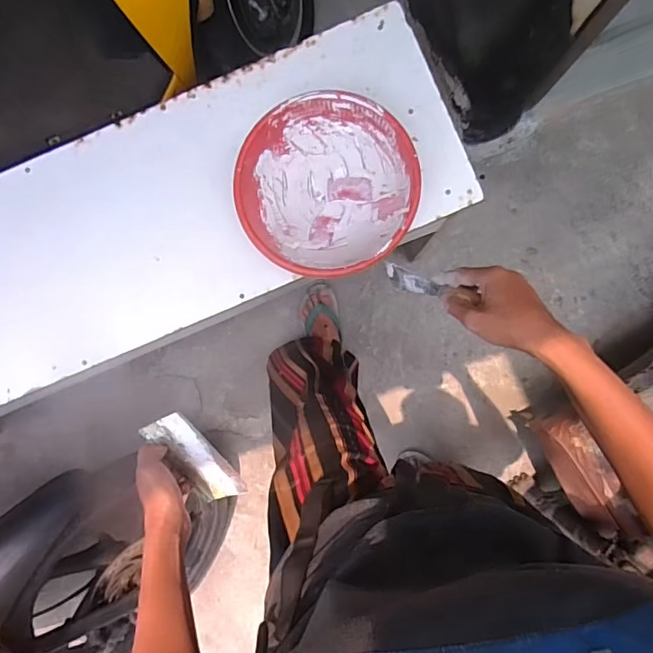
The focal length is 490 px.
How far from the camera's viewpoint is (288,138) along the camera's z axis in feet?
2.421

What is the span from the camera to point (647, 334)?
121.0cm

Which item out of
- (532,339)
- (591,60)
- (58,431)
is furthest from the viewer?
(58,431)

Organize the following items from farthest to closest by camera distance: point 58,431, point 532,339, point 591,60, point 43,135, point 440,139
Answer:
point 58,431 > point 591,60 > point 43,135 > point 440,139 > point 532,339

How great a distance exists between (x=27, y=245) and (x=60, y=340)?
0.531 feet

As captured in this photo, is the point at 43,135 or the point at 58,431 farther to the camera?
the point at 58,431

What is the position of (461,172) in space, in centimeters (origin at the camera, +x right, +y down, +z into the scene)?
(20.7, -23.8, 75.2)

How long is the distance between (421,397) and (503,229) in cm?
47.2

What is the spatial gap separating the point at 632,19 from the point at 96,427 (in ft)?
5.383

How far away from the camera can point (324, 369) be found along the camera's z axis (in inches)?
39.18

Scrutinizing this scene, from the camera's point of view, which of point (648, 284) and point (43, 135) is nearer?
point (43, 135)

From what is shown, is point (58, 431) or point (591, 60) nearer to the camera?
point (591, 60)

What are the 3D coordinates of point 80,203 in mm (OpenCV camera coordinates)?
(-390, -195, 776)

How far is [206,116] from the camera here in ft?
2.539

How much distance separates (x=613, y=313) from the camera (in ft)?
3.974

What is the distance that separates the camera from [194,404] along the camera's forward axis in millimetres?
1261

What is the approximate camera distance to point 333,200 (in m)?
0.764

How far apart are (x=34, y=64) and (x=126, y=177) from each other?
39.0 centimetres

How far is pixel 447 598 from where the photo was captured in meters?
0.232

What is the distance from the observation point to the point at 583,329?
3.998 ft

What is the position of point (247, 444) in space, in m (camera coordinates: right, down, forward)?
(-0.206, 0.306, 1.271)

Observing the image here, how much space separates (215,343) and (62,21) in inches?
28.84

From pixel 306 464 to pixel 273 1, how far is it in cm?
92.1
